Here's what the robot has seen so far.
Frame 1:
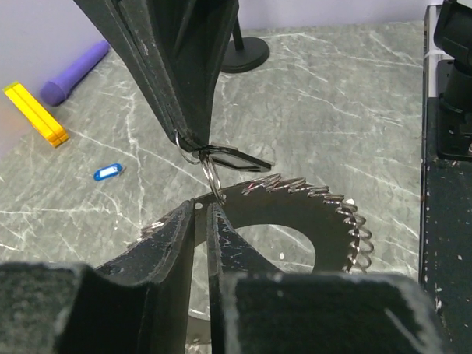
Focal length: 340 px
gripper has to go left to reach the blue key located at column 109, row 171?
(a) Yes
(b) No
(a)
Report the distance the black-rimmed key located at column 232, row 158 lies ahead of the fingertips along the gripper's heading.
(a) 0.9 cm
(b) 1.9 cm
(b)
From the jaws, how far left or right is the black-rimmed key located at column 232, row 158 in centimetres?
right: 1.4 cm
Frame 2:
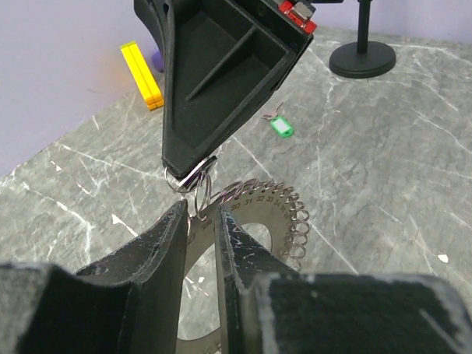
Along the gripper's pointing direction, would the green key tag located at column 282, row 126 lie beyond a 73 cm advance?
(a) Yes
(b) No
(b)
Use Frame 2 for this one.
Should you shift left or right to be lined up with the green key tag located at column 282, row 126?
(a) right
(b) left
(a)
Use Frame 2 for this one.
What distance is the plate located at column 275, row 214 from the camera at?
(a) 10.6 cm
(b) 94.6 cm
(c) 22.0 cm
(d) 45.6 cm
(c)
